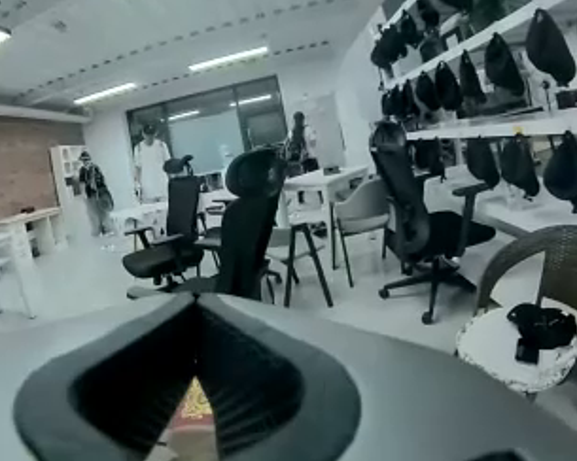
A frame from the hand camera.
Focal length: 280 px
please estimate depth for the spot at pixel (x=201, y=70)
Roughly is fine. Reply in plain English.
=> About 377cm.
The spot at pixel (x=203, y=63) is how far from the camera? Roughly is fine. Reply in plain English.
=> Somewhere near 346cm.
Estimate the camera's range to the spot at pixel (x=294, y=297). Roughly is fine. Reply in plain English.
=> I'd estimate 225cm.
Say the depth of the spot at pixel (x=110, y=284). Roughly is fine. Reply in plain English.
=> Looks like 265cm.
